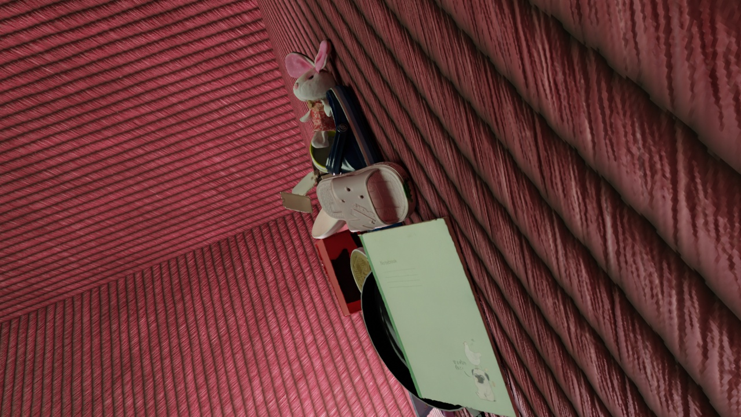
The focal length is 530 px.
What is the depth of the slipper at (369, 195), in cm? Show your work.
Edges: (314, 224), (414, 199)
Actual span parallel to the image plane ≈ 16.0 cm
Apparent span = √((414 - 314)² + (224 - 199)²) = 103 px
Distance = focal length × actual span / apparent span = 530 × 16.0 / 103 = 82.3 cm
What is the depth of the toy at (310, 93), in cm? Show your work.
Edges: (306, 55), (318, 148)
Actual span parallel to the image plane ≈ 17.9 cm
Apparent span = √((318 - 306)² + (148 - 55)²) = 94 px
Distance = focal length × actual span / apparent span = 530 × 17.9 / 94 = 100.9 cm
